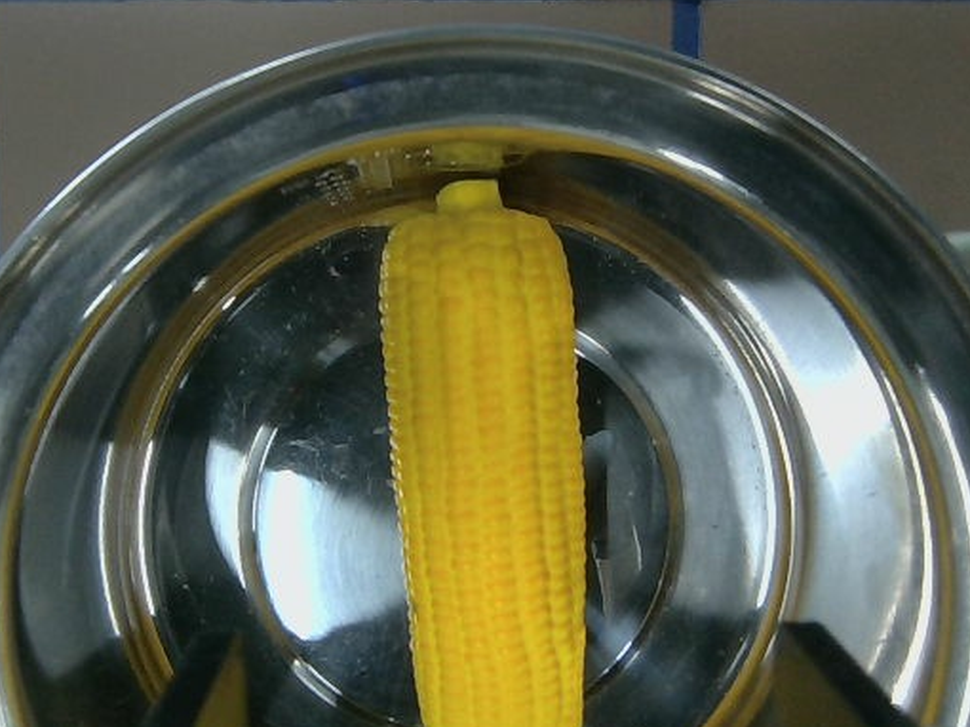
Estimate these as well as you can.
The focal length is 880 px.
Prompt: What is the current distance between the fingertips and the corn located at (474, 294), in inches? Number only.
Response: 3.2

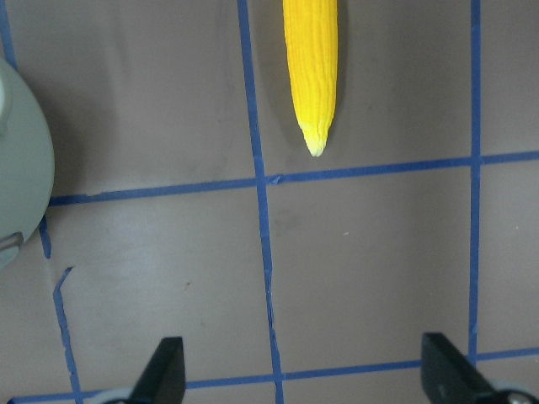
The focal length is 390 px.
Prompt: What is the current distance between the fingertips and the corn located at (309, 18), in inches? Number only.
Response: 11.6

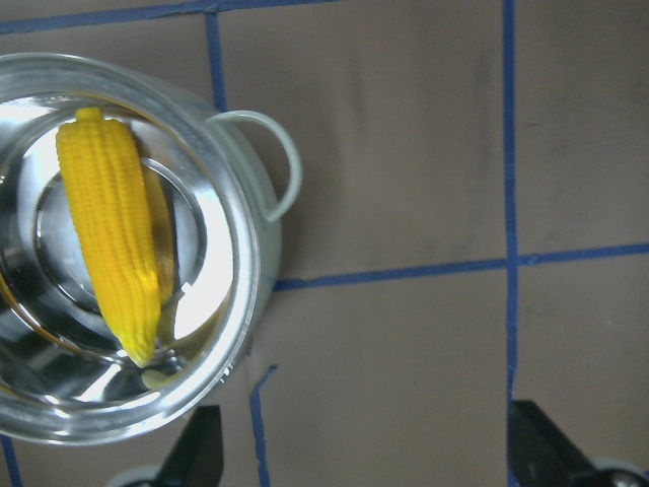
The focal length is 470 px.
Prompt: What is the current distance between the fingertips and the corn located at (95, 147), in inches? Number only.
Response: 9.8

